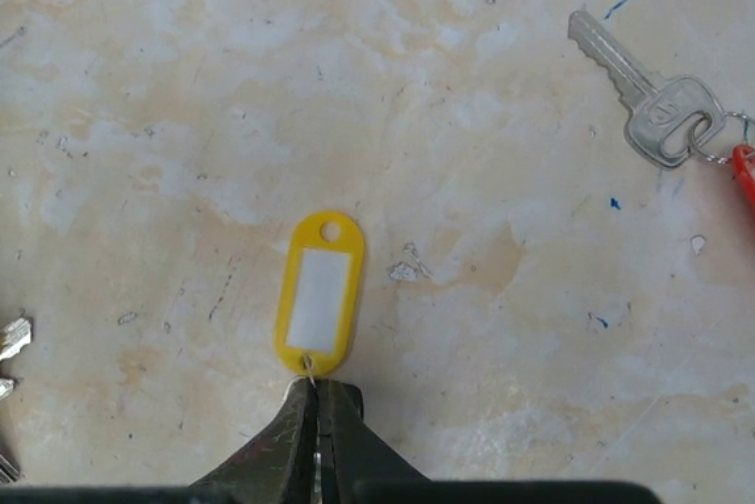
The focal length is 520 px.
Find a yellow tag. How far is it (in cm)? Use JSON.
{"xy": [322, 277], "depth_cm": 15.4}
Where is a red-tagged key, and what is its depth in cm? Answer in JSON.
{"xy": [743, 154], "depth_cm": 13.7}
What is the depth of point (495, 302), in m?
0.15
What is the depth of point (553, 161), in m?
0.15
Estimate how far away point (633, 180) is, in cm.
14.7
